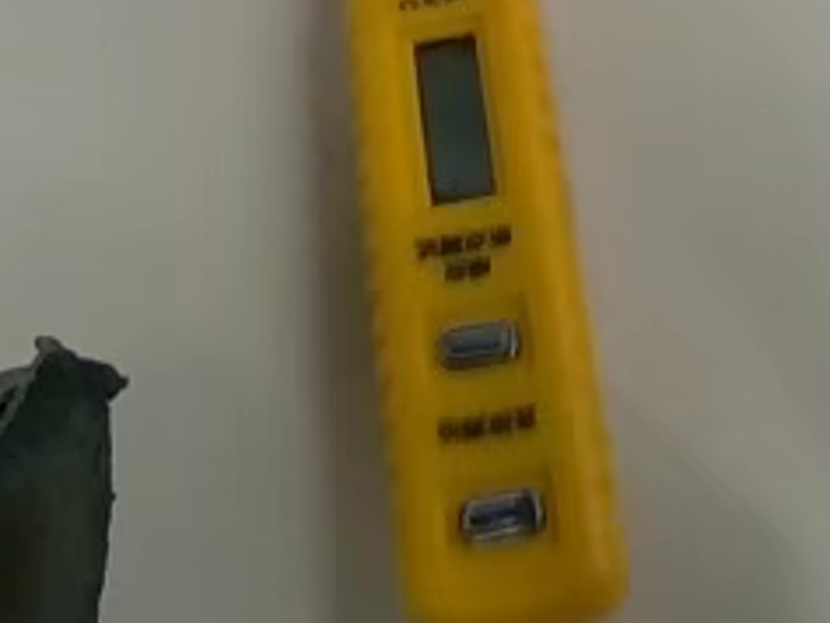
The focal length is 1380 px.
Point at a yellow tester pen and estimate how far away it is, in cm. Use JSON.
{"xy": [506, 512], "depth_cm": 10.8}
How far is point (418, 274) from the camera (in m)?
0.113
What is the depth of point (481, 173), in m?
0.115
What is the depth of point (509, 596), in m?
0.107
